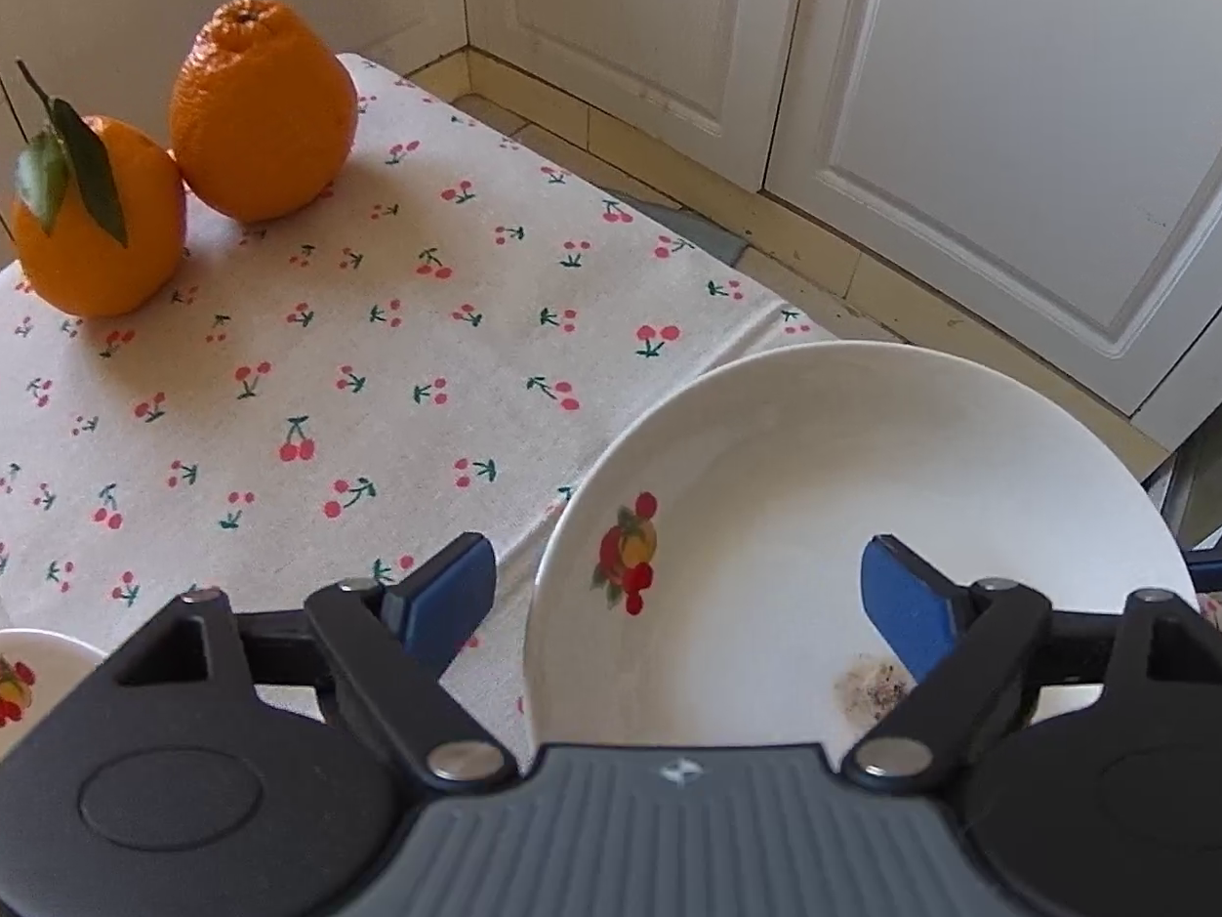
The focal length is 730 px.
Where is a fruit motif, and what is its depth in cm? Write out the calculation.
Location: (626, 553)
Endpoints: (617, 602), (641, 492)
Apparent size = √((641 - 617)² + (602 - 492)²) = 113 px
True size ≈ 2.9 cm
Distance = focal length · true size / apparent size = 730 · 2.9 / 113 = 18.7 cm
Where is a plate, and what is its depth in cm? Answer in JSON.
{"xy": [696, 605], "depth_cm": 18.8}
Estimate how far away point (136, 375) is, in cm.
21.8
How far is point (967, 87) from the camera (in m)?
0.700
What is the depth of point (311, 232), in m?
0.269
